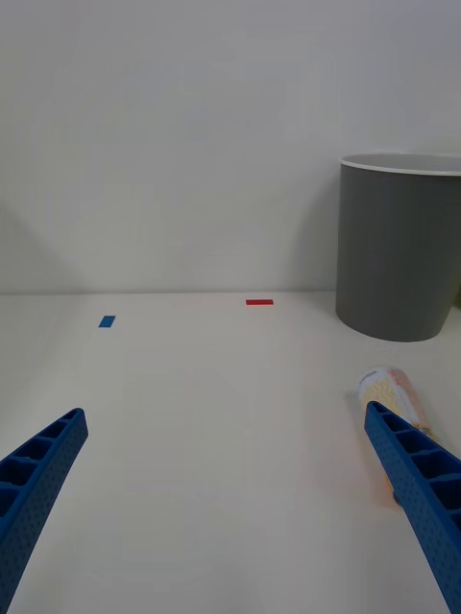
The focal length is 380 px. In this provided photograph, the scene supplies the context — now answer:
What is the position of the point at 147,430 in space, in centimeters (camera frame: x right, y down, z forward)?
(-8.3, 12.3, 38.2)

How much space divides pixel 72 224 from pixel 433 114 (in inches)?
22.73

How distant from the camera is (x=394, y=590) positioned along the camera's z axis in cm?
25.3

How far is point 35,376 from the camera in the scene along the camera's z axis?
46.3cm

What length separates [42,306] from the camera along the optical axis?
2.094 ft

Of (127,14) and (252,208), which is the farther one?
(252,208)

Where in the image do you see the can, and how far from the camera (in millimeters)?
(395,391), 357 millimeters

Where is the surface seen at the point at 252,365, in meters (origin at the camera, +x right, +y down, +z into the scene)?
(0.029, 0.072, 0.484)

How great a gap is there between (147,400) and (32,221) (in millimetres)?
385

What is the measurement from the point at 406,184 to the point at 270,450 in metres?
0.323

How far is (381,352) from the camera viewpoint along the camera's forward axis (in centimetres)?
50.7

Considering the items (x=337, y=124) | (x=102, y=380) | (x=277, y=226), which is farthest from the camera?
(x=277, y=226)

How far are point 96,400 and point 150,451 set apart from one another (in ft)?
0.340

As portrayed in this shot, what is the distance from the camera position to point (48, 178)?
579 millimetres

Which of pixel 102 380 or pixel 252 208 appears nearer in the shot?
pixel 102 380

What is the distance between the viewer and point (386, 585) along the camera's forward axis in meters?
0.256

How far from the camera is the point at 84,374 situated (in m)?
0.466

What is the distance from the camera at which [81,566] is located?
26.8cm
